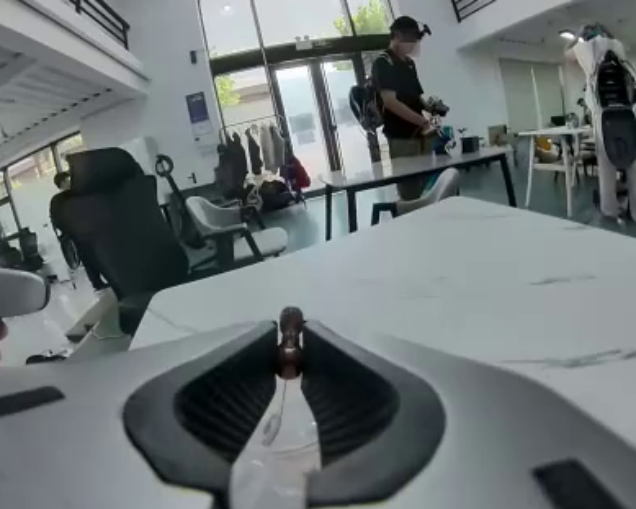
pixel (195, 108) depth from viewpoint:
10 feet
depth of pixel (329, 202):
6 feet
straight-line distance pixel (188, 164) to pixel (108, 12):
9 feet
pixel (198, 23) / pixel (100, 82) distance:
6 feet
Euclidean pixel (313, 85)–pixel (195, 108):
7 feet
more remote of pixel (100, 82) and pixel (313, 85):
Pixel (313, 85)
